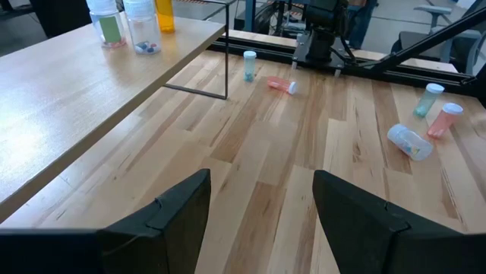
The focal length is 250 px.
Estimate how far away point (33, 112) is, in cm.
21.1
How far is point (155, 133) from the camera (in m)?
0.415
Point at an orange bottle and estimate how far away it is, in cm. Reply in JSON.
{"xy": [168, 18], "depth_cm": 36.4}
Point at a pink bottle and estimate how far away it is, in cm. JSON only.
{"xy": [451, 111], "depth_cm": 39.4}
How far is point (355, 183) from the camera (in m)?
0.351
